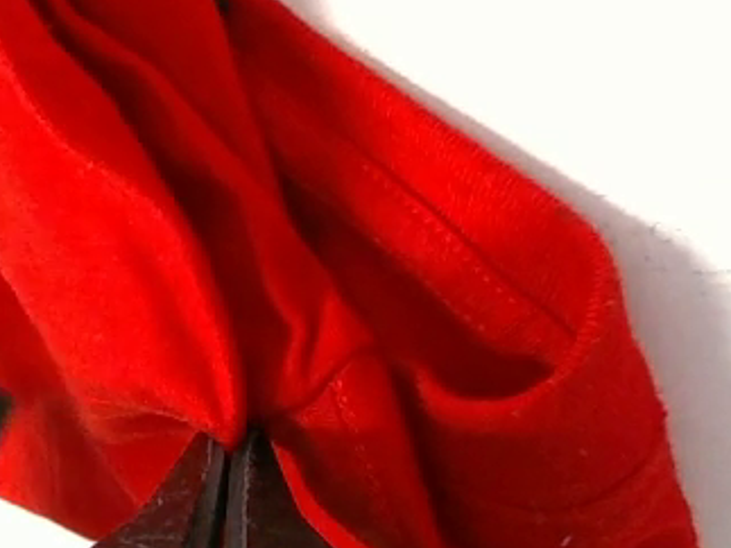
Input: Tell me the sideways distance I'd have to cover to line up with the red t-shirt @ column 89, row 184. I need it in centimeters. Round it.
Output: 2cm to the left, approximately.
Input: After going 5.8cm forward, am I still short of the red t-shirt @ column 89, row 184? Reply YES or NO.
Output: NO
